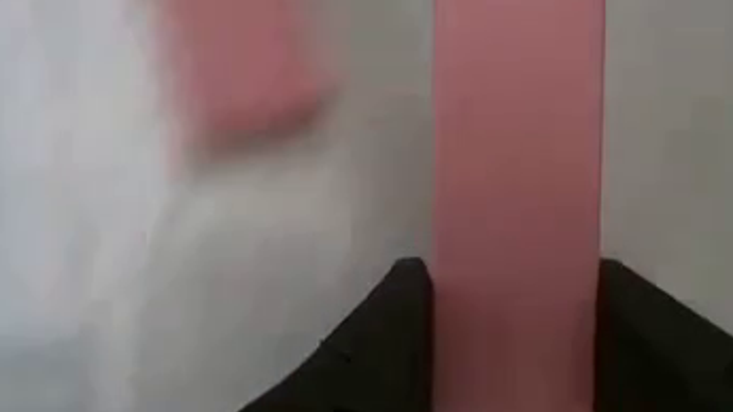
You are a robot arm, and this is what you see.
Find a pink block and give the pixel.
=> (517, 215)
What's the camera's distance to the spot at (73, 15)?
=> approximately 13.0 centimetres
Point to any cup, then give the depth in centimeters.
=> The camera can't see the cup from here.
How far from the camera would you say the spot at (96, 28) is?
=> approximately 13.0 centimetres
